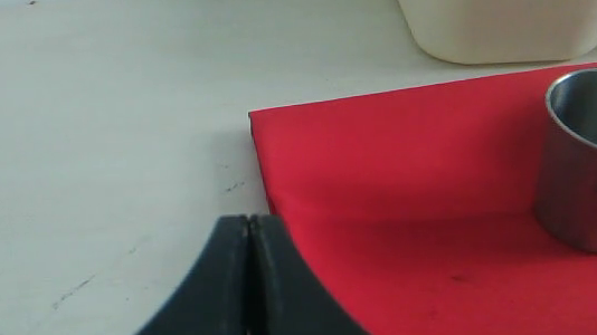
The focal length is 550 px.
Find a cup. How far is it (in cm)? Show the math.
Location: (569, 206)
Endpoints: (570, 74), (570, 243)
Apparent span = 243 - 74 = 169 px
Real span ≈ 9.4 cm
Distance = focal length × real span / apparent span = 550 × 9.4 / 169 = 30.6 cm
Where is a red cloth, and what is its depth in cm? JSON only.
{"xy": [400, 190], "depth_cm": 34.9}
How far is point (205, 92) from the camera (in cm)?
48.6
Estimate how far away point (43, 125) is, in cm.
46.7
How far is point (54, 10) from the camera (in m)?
0.657
